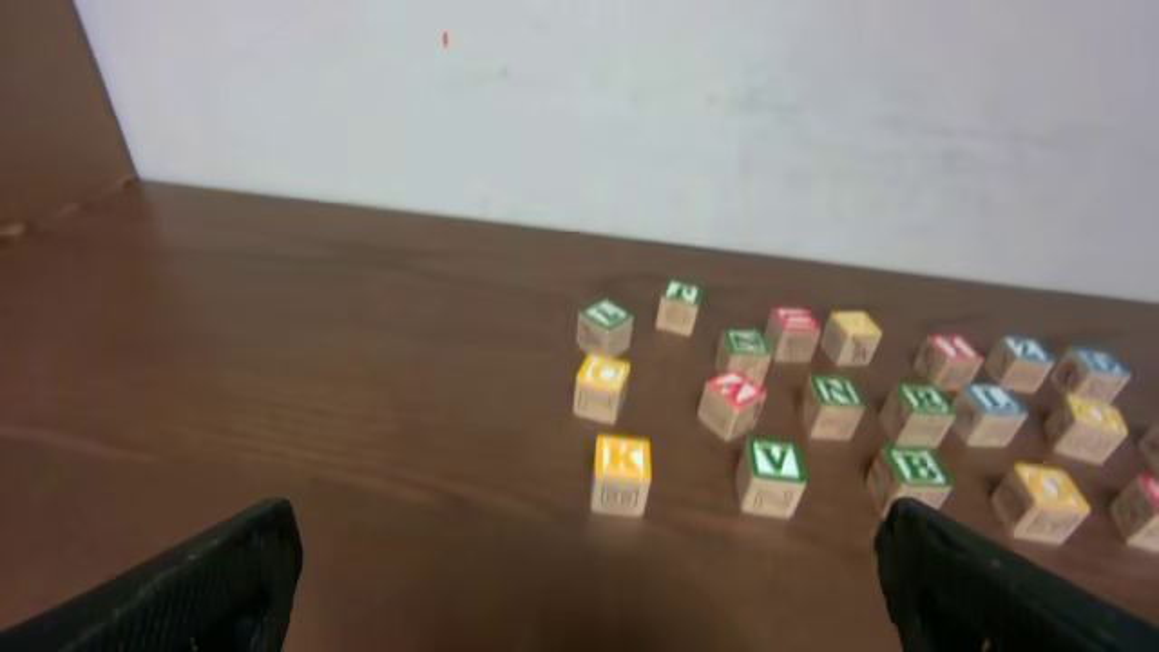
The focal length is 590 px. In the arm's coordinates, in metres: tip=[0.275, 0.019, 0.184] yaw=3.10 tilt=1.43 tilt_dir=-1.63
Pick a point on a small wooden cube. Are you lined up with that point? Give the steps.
Small wooden cube: at (1040, 504)
Spot straight below the gripper: below the picture
Offset right in the picture ≈ 0.267 m
Offset up in the picture ≈ 0.149 m
Picture right, in the arm's axes = (cos(yaw), sin(yaw)) = (cos(3.10), sin(3.10)) = (-0.999, 0.042)
Picture up, in the arm's axes = (-sin(yaw), cos(yaw)) = (-0.042, -0.999)
Move = offset right × picture right + offset up × picture up = 0.267 × (-0.999, 0.042) + 0.149 × (-0.042, -0.999) = (-0.273, -0.138) m
Target = tip + move = (0.275, 0.019) + (-0.273, -0.138) = (0.002, -0.119) m
Length of the move = √((-0.273)² + (-0.138)²) = 0.306 m
Lined up (within 0.02 m)? 0.306 ≥ 0.02, so no
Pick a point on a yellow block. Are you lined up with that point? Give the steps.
Yellow block: at (622, 451)
Spot straight below the gripper: below the picture
Offset right in the picture ≈ 0.037 m
Offset up in the picture ≈ 0.170 m
Picture right, in the arm's axes = (cos(yaw), sin(yaw)) = (cos(3.10), sin(3.10)) = (-0.999, 0.042)
Picture up, in the arm's axes = (-sin(yaw), cos(yaw)) = (-0.042, -0.999)
Move = offset right × picture right + offset up × picture up = 0.037 × (-0.999, 0.042) + 0.170 × (-0.042, -0.999) = (-0.044, -0.168) m
Target = tip + move = (0.275, 0.019) + (-0.044, -0.168) = (0.231, -0.149) m
Length of the move = √((-0.044)² + (-0.168)²) = 0.174 m
Lined up (within 0.02 m)? 0.174 ≥ 0.02, so no
